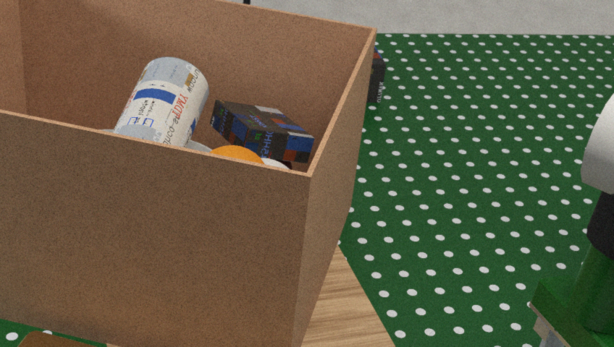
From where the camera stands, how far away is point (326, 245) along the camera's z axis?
0.893 m

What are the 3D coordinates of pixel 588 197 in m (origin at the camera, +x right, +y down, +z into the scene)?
(0.341, 0.029, 1.127)

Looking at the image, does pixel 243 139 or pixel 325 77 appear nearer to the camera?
pixel 243 139

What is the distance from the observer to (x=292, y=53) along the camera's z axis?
38.48 inches

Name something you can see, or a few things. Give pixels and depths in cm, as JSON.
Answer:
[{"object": "box", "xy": [261, 131], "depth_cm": 88.7}]

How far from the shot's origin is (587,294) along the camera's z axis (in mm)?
635

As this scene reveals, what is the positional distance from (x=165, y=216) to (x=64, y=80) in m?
0.381

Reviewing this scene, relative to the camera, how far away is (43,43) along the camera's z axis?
3.420ft

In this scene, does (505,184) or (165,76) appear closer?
(165,76)

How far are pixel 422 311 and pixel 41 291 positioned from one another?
0.363 m

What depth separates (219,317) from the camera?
0.789 meters

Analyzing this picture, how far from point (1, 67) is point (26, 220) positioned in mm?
296

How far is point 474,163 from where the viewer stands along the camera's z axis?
1.171m

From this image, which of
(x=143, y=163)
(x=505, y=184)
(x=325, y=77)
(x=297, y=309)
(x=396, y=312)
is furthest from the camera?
(x=505, y=184)

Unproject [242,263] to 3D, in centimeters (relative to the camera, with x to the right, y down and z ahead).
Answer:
(-5.2, 7.3, 75.3)

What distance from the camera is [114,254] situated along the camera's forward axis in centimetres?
78.1

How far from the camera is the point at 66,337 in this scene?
84.0 centimetres

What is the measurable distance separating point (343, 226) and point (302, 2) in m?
2.744
